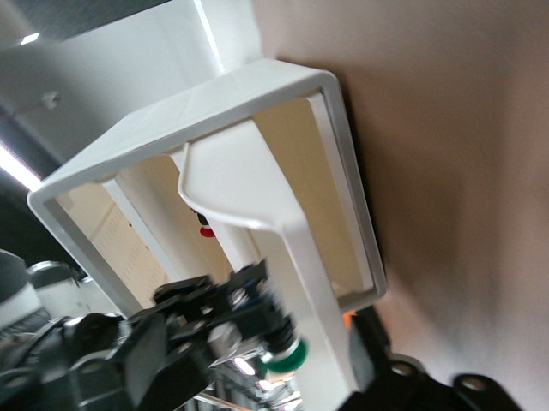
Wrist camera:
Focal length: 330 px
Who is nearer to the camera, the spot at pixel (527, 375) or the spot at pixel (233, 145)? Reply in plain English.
Closer: the spot at pixel (527, 375)

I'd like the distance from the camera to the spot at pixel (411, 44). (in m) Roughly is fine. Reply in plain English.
Maybe 0.17 meters.

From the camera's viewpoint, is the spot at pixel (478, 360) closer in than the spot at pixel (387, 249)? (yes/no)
Yes

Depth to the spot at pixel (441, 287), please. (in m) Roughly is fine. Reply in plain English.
Depth: 0.25 meters.

